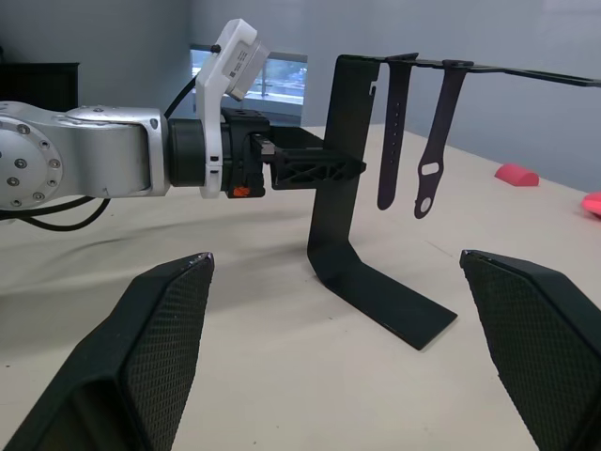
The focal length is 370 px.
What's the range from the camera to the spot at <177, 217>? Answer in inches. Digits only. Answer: 15.1
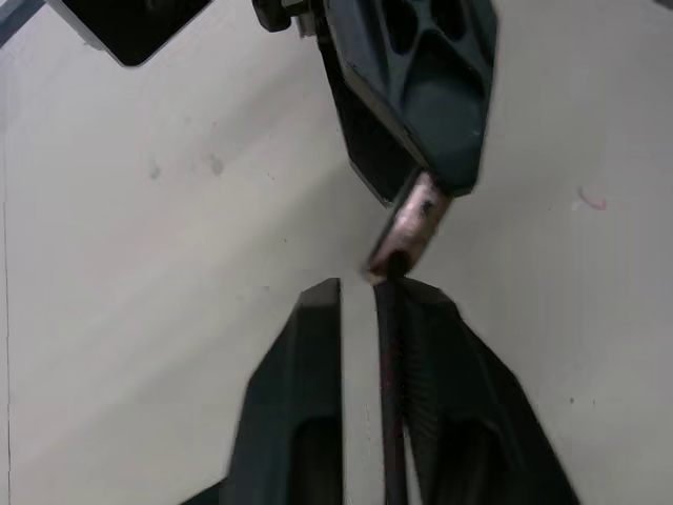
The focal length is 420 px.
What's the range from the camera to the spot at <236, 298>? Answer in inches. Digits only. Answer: 8.2
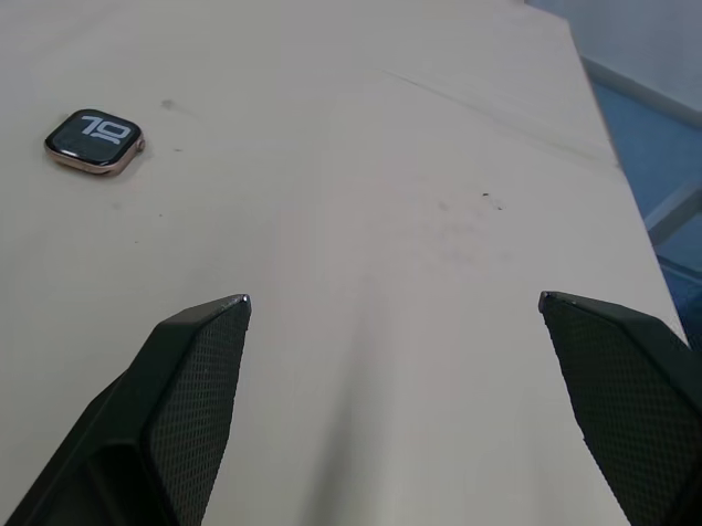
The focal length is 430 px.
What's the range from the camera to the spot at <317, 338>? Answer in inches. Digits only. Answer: 7.6
